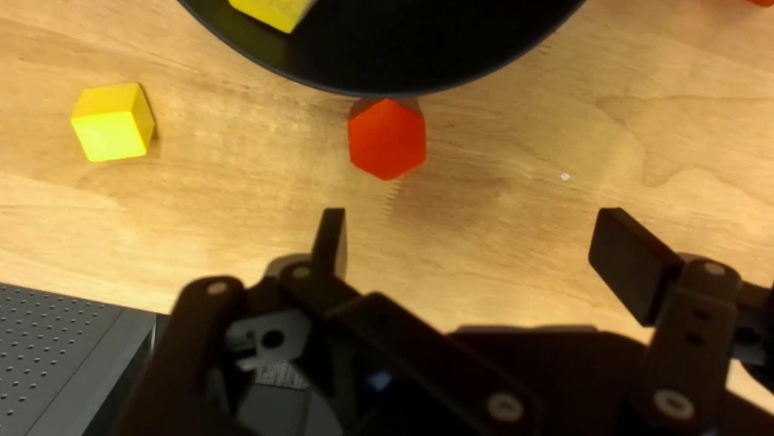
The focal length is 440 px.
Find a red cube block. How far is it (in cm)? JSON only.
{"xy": [387, 140], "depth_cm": 21.1}
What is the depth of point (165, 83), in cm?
22.6
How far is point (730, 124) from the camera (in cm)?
24.1
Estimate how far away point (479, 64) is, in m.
0.172
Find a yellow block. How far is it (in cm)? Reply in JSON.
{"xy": [113, 123], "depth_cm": 21.7}
